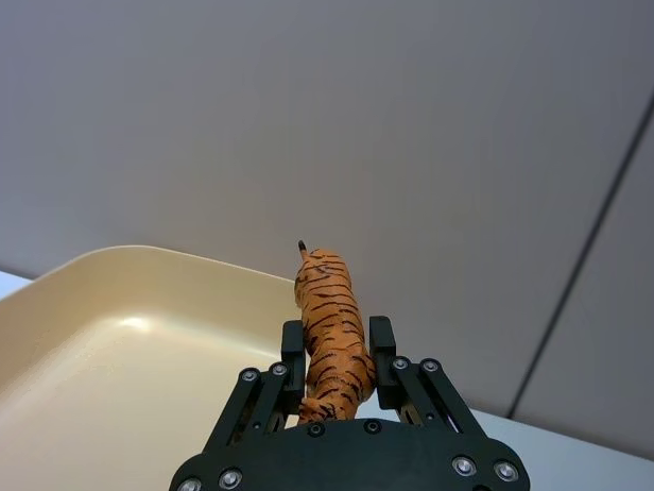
**Is the distance from the camera to point (503, 382) greater than the distance to the orange striped tiger toy seen at (330, 324)? Answer in JSON.**
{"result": true}

**How far into the scene is point (118, 178), counting from the camera, in cm? A rough figure will do. Answer in JSON.**
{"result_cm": 38}

**Distance between point (118, 178) and the orange striped tiger toy seen at (330, 324) please
Answer in cm. A rough figure will do. Answer in JSON.**
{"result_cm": 30}

**Estimate the distance that separates point (578, 478) and point (503, 382). Answer in cm. A rough figure will do. Answer in JSON.**
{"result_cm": 9}

**Distance from point (206, 98) to point (534, 325), in cm? A rough figure will do. Answer in JSON.**
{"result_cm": 33}

